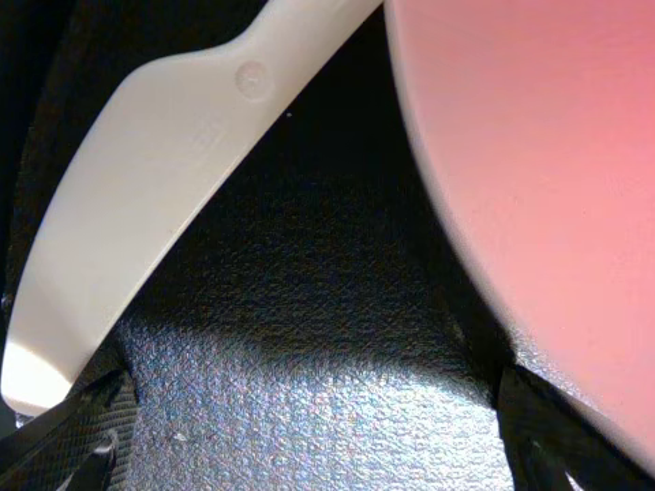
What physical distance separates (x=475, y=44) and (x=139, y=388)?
0.093 metres

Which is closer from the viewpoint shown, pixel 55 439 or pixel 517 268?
pixel 55 439

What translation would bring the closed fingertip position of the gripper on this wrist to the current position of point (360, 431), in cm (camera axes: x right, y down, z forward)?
(1.0, 0.7, 0.5)

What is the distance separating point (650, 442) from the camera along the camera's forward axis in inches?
3.97

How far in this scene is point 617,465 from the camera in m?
0.063

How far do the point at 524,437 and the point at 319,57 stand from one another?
76 mm

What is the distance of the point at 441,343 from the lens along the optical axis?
9.2 cm

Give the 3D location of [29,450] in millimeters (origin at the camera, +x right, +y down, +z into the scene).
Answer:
(-42, 29, 60)

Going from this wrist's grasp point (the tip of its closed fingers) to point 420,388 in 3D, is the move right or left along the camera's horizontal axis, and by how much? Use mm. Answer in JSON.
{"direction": "right", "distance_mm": 23}

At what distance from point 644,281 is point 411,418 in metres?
0.055

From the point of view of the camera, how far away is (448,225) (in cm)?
8.4

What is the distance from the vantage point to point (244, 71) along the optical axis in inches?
2.87

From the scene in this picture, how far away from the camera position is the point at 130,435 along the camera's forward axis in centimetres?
8.9

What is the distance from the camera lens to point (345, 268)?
3.41 inches

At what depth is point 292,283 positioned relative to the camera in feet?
0.287

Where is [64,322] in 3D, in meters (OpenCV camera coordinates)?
(-0.051, 0.015, 0.084)

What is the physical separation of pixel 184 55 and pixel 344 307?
54mm

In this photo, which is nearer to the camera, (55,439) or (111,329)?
(55,439)

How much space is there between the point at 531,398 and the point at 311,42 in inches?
2.90

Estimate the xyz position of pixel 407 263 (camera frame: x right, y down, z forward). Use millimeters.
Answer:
(15, 4, 86)

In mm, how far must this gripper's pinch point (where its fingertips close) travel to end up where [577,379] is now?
57

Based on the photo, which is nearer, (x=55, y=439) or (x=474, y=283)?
(x=55, y=439)

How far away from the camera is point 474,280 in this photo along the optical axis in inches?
3.45

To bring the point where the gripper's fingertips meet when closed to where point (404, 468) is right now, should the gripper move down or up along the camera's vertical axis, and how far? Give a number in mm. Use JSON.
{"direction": "down", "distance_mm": 17}

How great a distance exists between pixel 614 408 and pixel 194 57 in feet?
0.364
